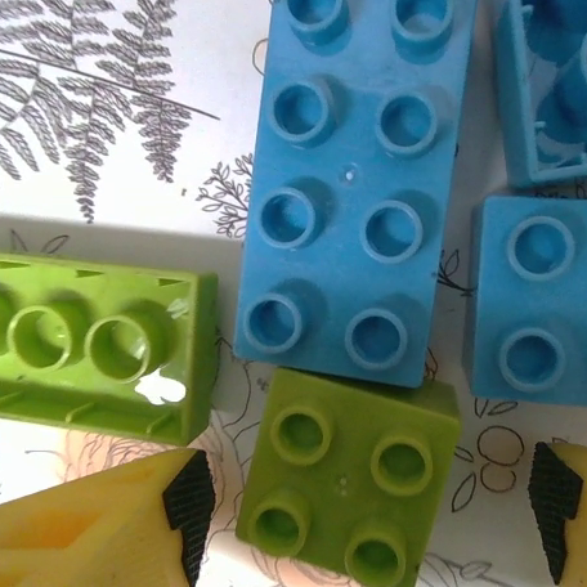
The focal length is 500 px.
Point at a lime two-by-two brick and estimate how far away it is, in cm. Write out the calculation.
Position in the image: (350, 485)
Edges: (255, 448), (443, 494)
Size in pixels = √((443 − 255)² + (494 − 448)²) = 194 px
Physical size ≈ 3.1 cm
Distance = focal length × physical size / size in pixels = 500 × 3.1 / 194 = 8.0 cm
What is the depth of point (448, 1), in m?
0.071
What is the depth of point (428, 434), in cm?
7.9
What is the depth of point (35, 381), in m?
0.100
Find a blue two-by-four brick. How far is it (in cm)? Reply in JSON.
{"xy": [355, 177], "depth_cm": 7.8}
